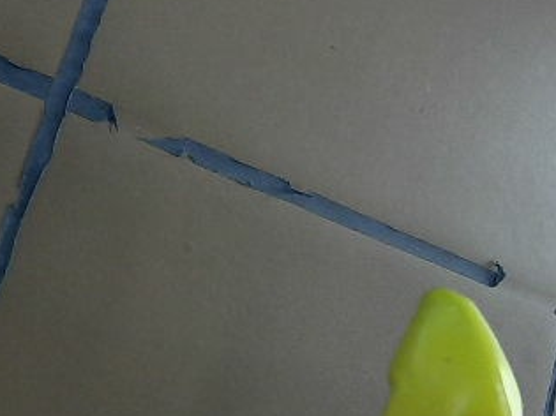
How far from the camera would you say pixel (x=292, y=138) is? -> 412mm
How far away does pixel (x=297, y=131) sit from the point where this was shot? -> 413mm
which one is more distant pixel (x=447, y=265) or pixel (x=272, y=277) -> pixel (x=447, y=265)
